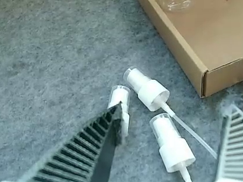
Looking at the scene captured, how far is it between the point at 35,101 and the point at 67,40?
0.082m

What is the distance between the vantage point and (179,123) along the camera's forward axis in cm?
22.5

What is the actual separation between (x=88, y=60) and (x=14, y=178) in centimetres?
13.1

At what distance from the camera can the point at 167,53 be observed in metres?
0.265

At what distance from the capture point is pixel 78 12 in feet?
1.073

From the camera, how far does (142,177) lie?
21.2cm

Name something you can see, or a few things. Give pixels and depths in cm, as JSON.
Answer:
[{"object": "cardboard box", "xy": [176, 45], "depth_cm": 22.8}]

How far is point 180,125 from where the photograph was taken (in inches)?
8.85

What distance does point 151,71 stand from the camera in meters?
0.259

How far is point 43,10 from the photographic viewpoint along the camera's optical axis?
34.4 cm

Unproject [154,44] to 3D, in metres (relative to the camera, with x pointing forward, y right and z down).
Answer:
(0.275, 0.035, -0.049)

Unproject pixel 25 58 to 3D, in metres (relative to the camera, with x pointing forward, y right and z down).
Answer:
(0.305, -0.111, -0.037)

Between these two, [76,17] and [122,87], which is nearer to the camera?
[122,87]

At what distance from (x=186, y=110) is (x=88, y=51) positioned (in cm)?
12.7

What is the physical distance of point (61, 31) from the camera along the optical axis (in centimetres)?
31.6

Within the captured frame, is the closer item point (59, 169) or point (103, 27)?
point (59, 169)
